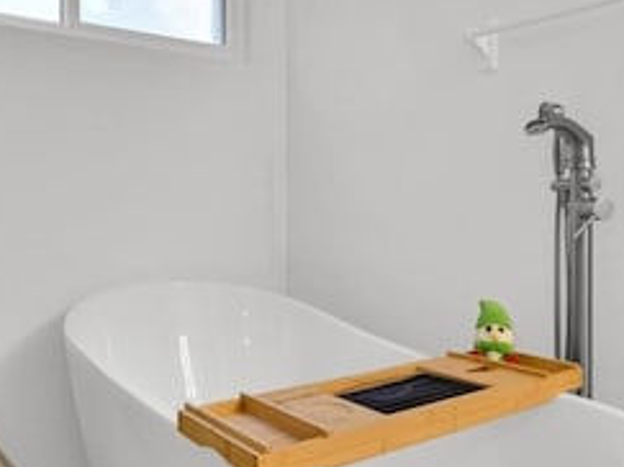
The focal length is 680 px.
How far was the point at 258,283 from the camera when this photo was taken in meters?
2.49

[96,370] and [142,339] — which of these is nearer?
[96,370]

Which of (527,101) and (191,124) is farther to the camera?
(191,124)

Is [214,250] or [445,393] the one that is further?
[214,250]

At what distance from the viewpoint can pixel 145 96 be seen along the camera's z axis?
6.97 feet

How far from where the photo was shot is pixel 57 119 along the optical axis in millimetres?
1940

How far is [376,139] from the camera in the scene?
7.09ft

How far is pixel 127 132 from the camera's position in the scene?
2.09 m

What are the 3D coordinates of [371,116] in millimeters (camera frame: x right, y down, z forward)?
(181, -379, 2175)

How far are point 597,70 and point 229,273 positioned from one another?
1.35 m

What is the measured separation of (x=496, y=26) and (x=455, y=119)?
11.3 inches

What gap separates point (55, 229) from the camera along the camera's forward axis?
6.39ft

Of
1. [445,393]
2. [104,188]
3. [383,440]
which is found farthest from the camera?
[104,188]

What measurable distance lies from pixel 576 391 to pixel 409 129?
0.90 m

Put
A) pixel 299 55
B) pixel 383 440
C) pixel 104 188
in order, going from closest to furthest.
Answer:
pixel 383 440, pixel 104 188, pixel 299 55

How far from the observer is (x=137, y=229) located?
2.13m

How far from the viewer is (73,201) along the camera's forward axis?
6.50 feet

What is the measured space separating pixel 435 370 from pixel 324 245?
3.04 feet

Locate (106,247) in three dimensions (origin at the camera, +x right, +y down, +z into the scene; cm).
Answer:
(-64, 4, 207)

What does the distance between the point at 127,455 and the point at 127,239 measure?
86cm

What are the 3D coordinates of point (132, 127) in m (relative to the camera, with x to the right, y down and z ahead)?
(-0.57, -0.34, 2.10)

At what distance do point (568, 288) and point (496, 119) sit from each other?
508 mm

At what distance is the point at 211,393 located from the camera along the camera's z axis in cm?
214
